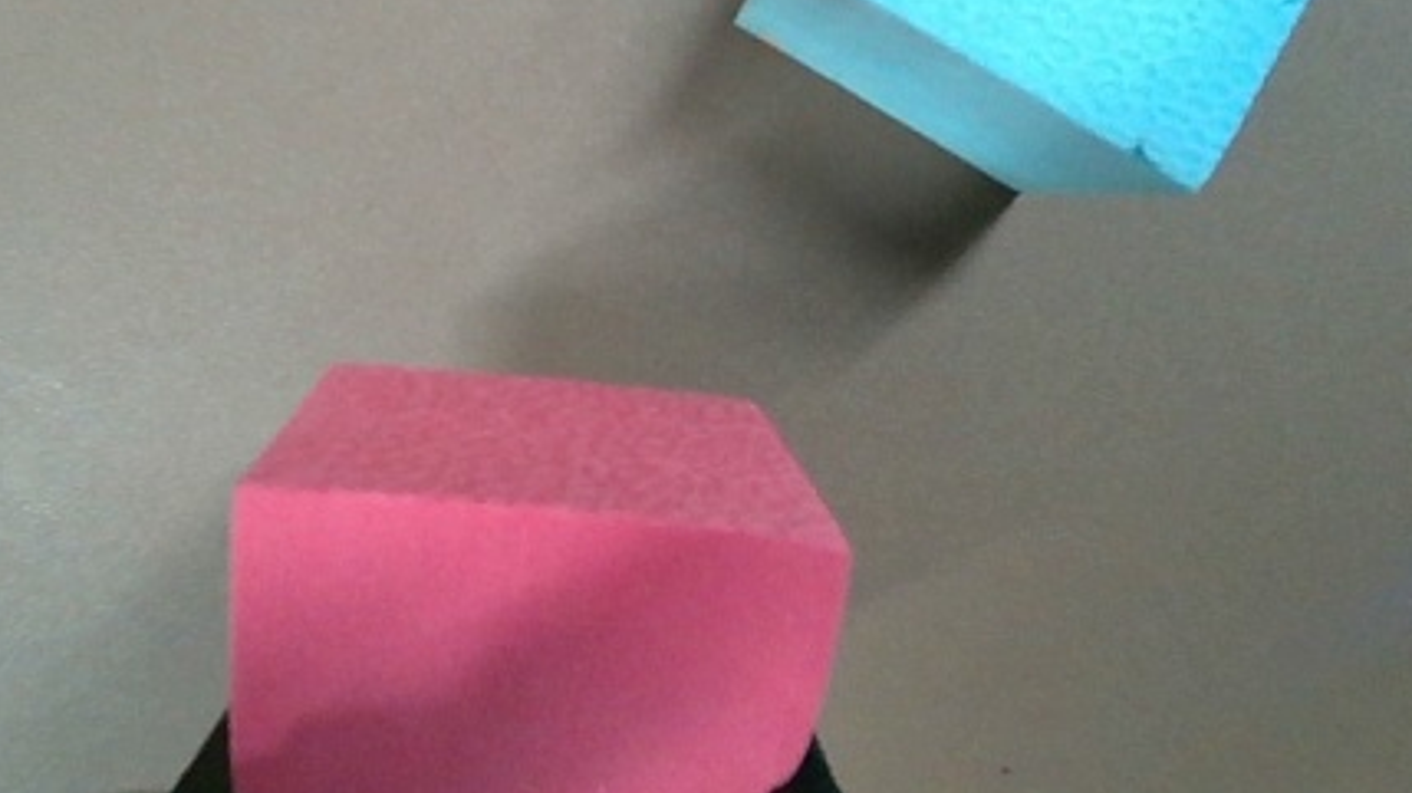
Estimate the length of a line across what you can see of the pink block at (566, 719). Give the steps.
True size: about 5.5 cm
Opposite edges: (231, 714), (814, 724)
Apparent size = sqrt((814 - 231)^2 + (724 - 714)^2) = 583 px
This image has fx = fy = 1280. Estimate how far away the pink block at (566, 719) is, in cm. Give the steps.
Distance from the camera = focal length * true size / apparent size = 1280 * 5.5 / 583 = 12.1 cm
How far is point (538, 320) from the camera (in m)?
0.216
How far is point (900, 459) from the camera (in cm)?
22.1
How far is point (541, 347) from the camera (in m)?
0.217
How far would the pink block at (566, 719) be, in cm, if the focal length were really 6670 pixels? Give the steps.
Distance from the camera = focal length * true size / apparent size = 6670 * 5.5 / 583 = 62.9 cm
